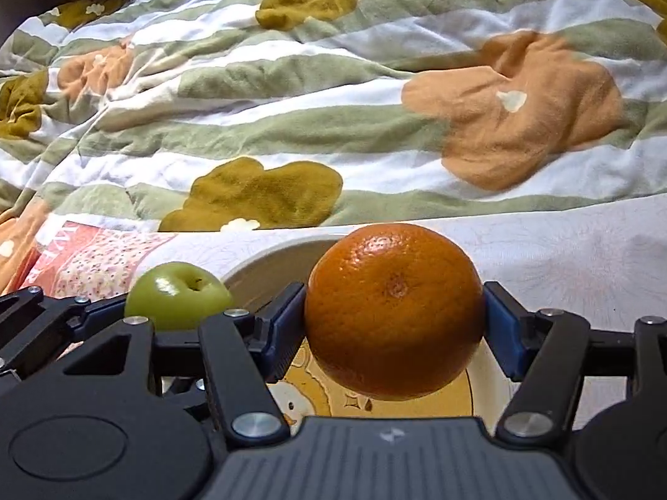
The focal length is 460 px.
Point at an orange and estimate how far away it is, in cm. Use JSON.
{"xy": [395, 297], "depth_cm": 11.5}
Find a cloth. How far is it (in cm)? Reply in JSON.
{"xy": [550, 50], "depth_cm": 58.6}
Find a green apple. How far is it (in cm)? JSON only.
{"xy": [175, 293], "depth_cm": 17.2}
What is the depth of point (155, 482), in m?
0.04
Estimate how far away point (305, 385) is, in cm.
24.3
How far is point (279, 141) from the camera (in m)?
0.64
